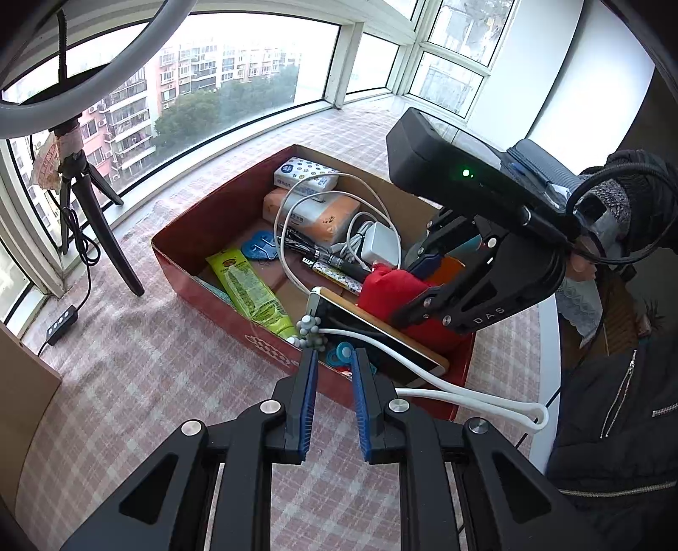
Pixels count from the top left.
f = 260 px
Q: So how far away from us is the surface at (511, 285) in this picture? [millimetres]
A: 116 millimetres
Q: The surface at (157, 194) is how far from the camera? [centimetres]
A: 35.2 centimetres
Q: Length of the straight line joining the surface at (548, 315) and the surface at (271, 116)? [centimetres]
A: 78.6 centimetres
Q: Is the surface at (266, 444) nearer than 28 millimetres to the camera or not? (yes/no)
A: no
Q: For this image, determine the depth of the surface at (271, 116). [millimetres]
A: 569 millimetres
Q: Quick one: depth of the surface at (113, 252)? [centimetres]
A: 20.9 centimetres
